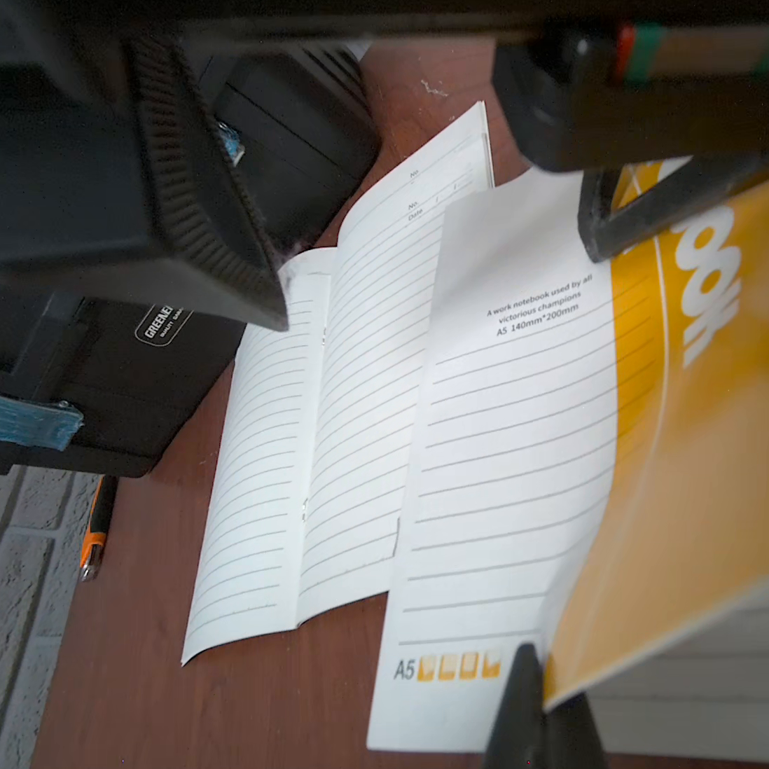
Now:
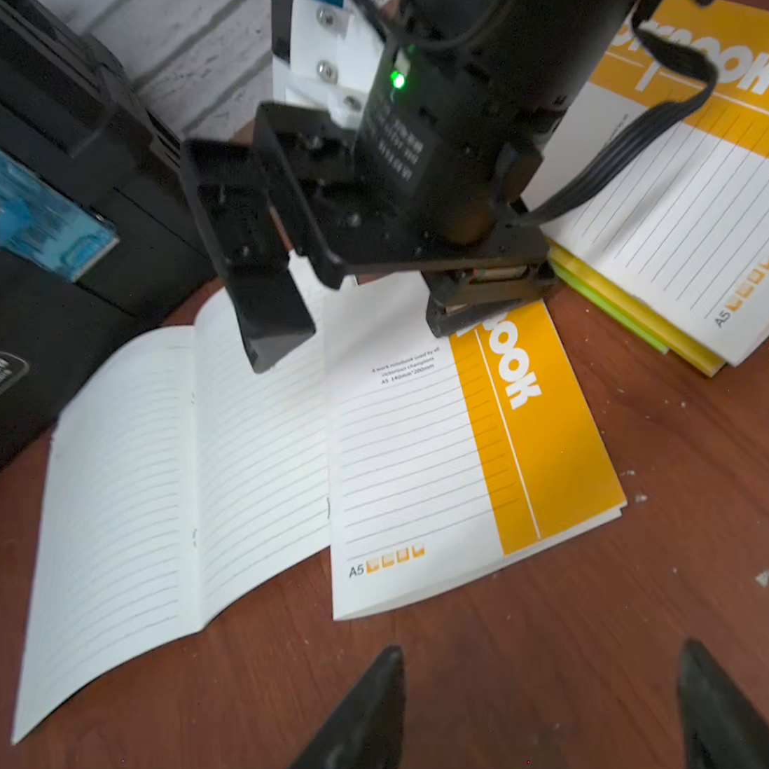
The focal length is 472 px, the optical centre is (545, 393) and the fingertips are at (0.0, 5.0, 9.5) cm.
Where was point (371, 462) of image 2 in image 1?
[454, 470]
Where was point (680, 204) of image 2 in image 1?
out of view
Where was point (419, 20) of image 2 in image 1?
out of view
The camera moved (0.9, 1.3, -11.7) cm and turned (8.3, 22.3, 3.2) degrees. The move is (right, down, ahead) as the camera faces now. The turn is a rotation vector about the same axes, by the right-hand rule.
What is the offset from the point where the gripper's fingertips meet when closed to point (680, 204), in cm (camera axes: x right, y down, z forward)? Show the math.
In image 1: out of view, so can't triangulate
Depth by eye ≈ 23.2 cm
Right of the camera ≈ 6.7 cm
Down from the camera ≈ -8.7 cm
From the fingertips = (right, down, depth) - fingertips = (6.7, -8.7, 23.2) - (0.0, 5.0, 9.5) = (6.7, -13.7, 13.7) cm
Between the fingers? no
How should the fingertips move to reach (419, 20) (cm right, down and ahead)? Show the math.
In image 1: out of view, so can't triangulate
Depth by eye ≈ 15.0 cm
Right of the camera ≈ -4.0 cm
Down from the camera ≈ -11.1 cm
From the fingertips = (right, down, depth) - fingertips = (-4.0, -11.1, 15.0) - (0.0, 5.0, 9.5) = (-4.0, -16.1, 5.5) cm
Between the fingers? no
